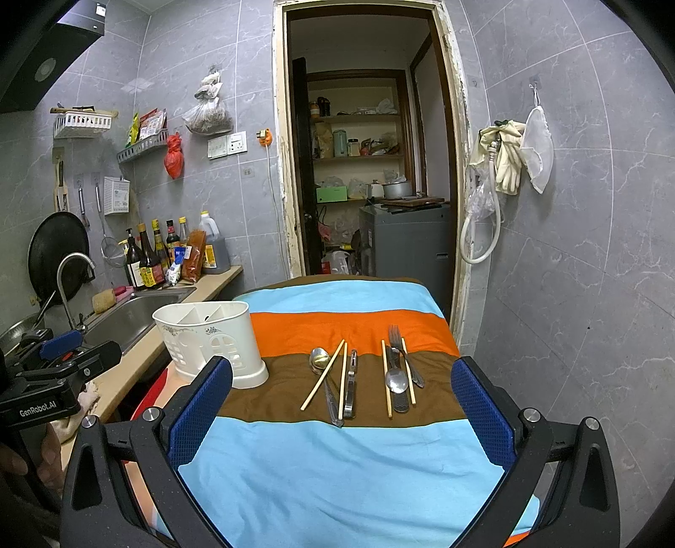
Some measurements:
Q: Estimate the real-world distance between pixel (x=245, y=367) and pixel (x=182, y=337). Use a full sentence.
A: The 3D distance between pixel (x=245, y=367) and pixel (x=182, y=337) comes to 0.110 metres.
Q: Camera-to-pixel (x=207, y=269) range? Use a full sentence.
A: From the viewpoint of this photo, pixel (x=207, y=269) is 0.937 metres away.
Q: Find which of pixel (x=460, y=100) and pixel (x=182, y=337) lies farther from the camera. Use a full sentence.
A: Between pixel (x=460, y=100) and pixel (x=182, y=337), the more distant from the lens is pixel (x=460, y=100).
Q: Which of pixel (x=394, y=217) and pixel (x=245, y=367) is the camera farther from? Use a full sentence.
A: In this photo, of pixel (x=394, y=217) and pixel (x=245, y=367), the more distant one is pixel (x=394, y=217).
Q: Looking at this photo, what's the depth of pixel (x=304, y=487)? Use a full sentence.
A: From the lens, pixel (x=304, y=487) is about 0.209 metres away.
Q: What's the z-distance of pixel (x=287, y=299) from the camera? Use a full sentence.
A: The image puts pixel (x=287, y=299) at a depth of 0.644 metres.
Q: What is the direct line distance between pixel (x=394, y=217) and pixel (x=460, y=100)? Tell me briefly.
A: Straight-line distance, pixel (x=394, y=217) to pixel (x=460, y=100): 0.698 metres.
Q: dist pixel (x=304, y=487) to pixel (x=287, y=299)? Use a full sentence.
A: From pixel (x=304, y=487) to pixel (x=287, y=299) it is 0.479 metres.
